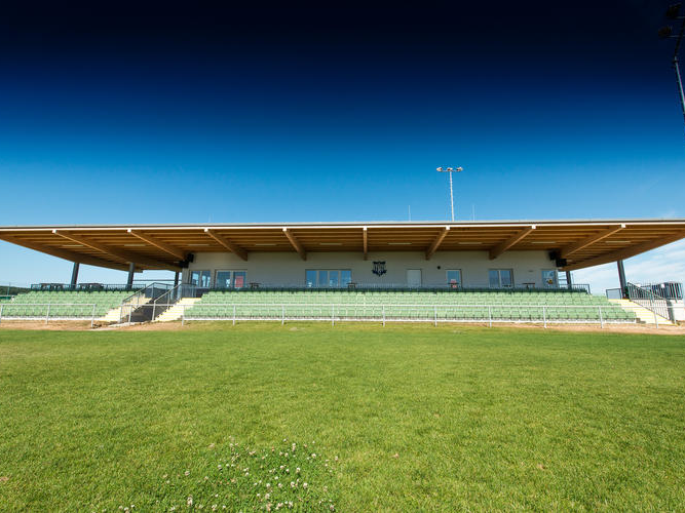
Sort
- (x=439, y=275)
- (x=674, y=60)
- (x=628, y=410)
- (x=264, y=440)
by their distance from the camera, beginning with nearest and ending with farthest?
(x=264, y=440), (x=628, y=410), (x=674, y=60), (x=439, y=275)

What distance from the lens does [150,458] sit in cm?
256

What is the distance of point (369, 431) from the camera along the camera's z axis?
10.1 feet

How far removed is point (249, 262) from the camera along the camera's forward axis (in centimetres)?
2611

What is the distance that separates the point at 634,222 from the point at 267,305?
2126cm

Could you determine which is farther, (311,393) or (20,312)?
(20,312)

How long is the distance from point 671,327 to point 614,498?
18505 millimetres

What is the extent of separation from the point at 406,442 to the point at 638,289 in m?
26.2

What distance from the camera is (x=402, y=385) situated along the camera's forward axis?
4709 mm

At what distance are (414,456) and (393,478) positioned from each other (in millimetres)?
395

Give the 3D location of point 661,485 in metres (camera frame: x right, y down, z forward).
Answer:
(2.17, 1.57, 2.12)

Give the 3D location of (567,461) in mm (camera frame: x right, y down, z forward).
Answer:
(1762, 1608, 2451)

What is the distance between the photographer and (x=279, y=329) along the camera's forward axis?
1390cm

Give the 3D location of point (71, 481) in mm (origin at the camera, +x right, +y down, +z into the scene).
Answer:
(-1888, 1575, 2223)

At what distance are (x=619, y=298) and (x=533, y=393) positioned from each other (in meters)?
25.0

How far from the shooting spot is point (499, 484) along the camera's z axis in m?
2.16

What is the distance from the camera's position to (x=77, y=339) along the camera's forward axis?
1040 cm

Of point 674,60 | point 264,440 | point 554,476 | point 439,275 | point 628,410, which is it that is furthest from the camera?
point 439,275

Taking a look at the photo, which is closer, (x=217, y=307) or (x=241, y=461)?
(x=241, y=461)

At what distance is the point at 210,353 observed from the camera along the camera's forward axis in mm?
7506

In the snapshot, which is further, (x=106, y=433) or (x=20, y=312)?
(x=20, y=312)

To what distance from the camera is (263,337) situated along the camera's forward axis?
11177 millimetres

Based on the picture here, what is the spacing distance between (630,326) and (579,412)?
1603 centimetres
